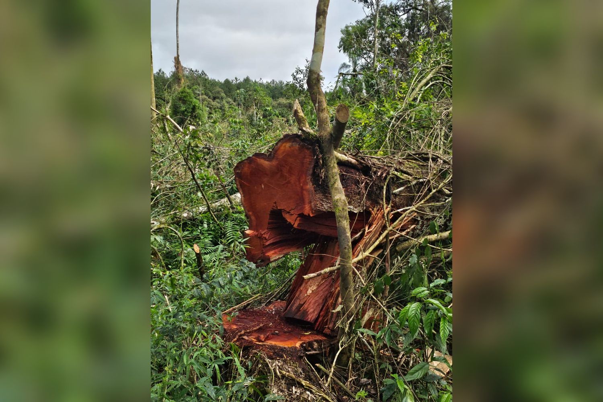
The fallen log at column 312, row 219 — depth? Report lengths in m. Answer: 3.555 m from the camera.
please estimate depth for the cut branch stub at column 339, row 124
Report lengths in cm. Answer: Roughly 292.9 cm.
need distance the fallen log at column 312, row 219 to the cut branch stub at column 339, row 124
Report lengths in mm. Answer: About 864 mm.
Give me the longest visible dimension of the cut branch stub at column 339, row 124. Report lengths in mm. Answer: About 264 mm, I think.
